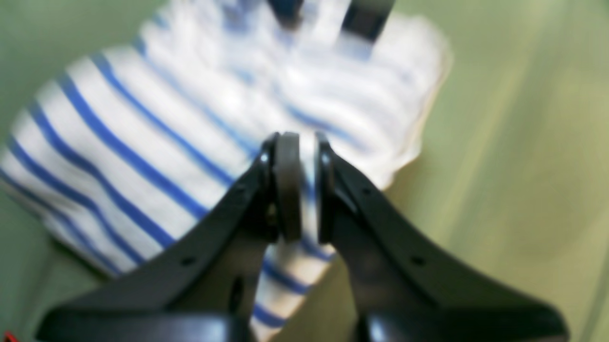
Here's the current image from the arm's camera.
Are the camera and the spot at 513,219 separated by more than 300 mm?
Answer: no
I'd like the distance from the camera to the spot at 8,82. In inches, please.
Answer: Looks like 7.0 in.
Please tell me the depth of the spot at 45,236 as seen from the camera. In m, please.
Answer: About 0.161 m from the camera.
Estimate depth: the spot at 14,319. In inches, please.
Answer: The camera is 6.0 in from the spot at 14,319.
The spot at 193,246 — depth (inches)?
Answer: Roughly 2.5 in.
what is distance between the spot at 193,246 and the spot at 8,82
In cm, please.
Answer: Straight line: 22.9 cm.
